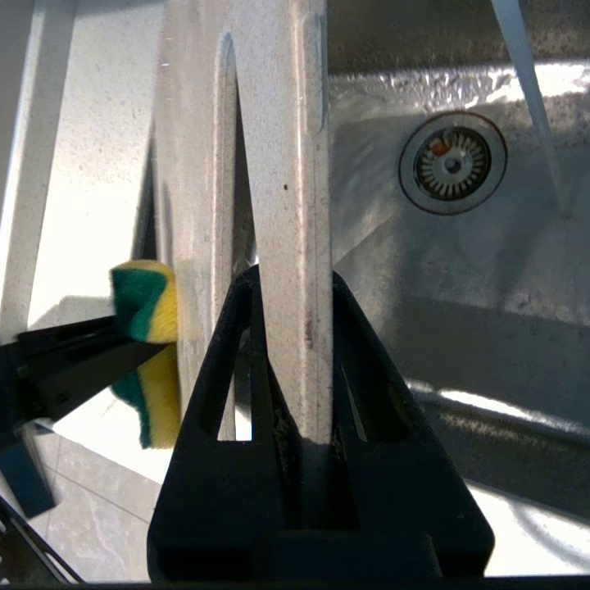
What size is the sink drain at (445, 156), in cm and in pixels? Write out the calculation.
True span ≈ 11.3 cm
Endpoints: (418, 129), (487, 198)
Apparent span = √((487 − 418)² + (198 − 129)²) = 98 px
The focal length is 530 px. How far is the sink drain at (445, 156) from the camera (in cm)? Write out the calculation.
Distance = focal length × true span ÷ apparent span = 530 × 11.3 ÷ 98 = 61.1 cm
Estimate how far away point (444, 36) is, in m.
0.549
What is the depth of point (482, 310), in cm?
56.3
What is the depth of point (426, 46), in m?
0.570
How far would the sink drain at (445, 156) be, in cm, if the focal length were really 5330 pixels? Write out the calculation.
Distance = focal length × true span ÷ apparent span = 5330 × 11.3 ÷ 98 = 614.6 cm
